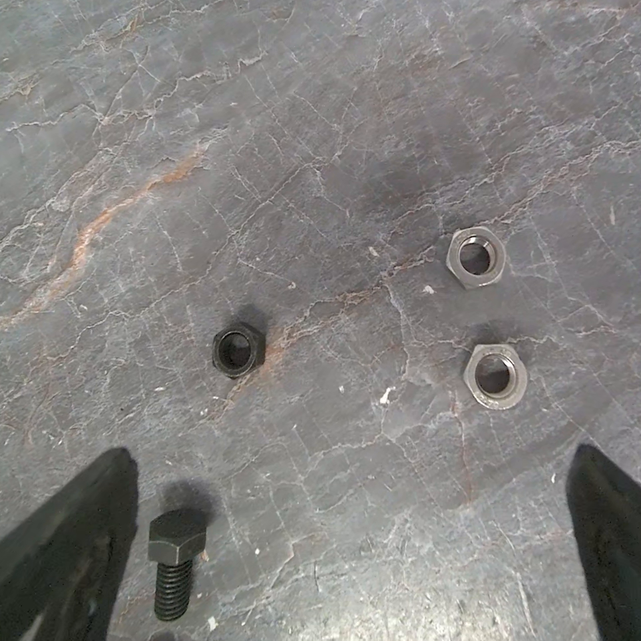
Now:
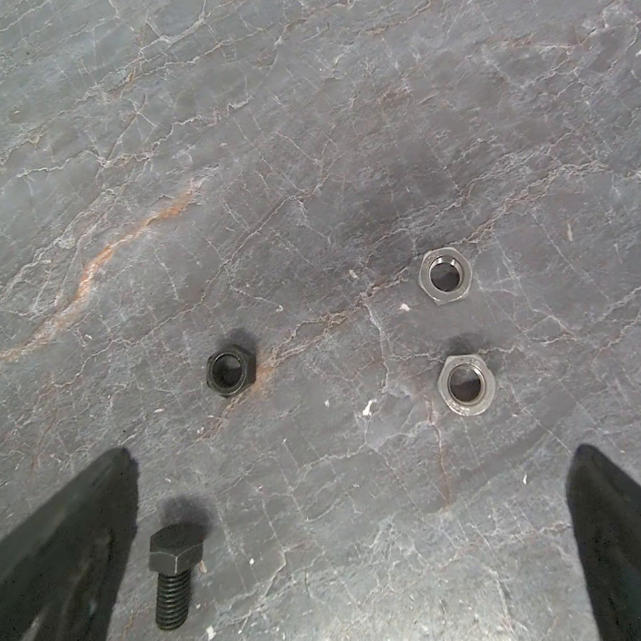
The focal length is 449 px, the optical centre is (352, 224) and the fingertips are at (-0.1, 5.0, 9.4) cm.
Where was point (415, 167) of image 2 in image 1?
[445, 137]
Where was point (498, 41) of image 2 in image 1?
[541, 1]
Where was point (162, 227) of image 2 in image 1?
[164, 193]
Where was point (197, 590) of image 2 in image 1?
[198, 579]
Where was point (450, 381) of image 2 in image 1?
[477, 372]
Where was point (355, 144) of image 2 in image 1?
[379, 110]
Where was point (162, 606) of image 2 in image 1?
[162, 596]
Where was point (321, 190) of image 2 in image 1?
[340, 159]
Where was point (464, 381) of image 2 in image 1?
[490, 371]
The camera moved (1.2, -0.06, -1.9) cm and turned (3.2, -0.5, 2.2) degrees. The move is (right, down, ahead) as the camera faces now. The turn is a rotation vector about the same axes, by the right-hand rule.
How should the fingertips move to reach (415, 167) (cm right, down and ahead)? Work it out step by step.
In image 1: (445, 137)
Lens distortion: small
Corrected for the turn = (445, 137) rotated by (-3.2, 0.5, -2.2) degrees = (445, 159)
Disparity in x = 445 - 415 = 30 px
Pixels from centre = 445 - 352 = 93 px
Depth = (focal length · move right - pixels from centre · move ahead) / disparity = (449 · 1.2 - 93 · (-1.9)) / 30 = (538.8 - (-176.7)) / 30 = 715.5 / 30 = 23.9 cm
Right of the camera = (x - centre x) · depth / focal length = (415 - 352) · 23.9 / 449 = 3.4 cm
Down from the camera = (y - centre y) · depth / focal length = (167 - 224) · 23.9 / 449 = -3.0 cm
Offset = (right, down, depth) - fingertips = (3.4, -3.0, 23.9) - (-0.1, 5.0, 9.4) = (3.5, -8.0, 14.5) cm
Would closing now pinch that exact spot? no
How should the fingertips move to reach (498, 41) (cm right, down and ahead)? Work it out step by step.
In image 1: (541, 1)
Lens distortion: small
Corrected for the turn = (541, 1) rotated by (-3.2, 0.5, -2.2) degrees = (533, 24)
Disparity in x = 533 - 498 = 35 px
Pixels from centre = 533 - 352 = 181 px
Depth = (focal length · move right - pixels from centre · move ahead) / disparity = (449 · 1.2 - 181 · (-1.9)) / 35 = (538.8 - (-343.9)) / 35 = 882.7 / 35 = 25.2 cm
Right of the camera ≈ 8.2 cm
Down from the camera ≈ -9.6 cm
Offset = (right, down, depth) - fingertips = (8.2, -9.6, 25.2) - (-0.1, 5.0, 9.4) = (8.3, -14.6, 15.8) cm
Would closing now pinch that exact spot? no
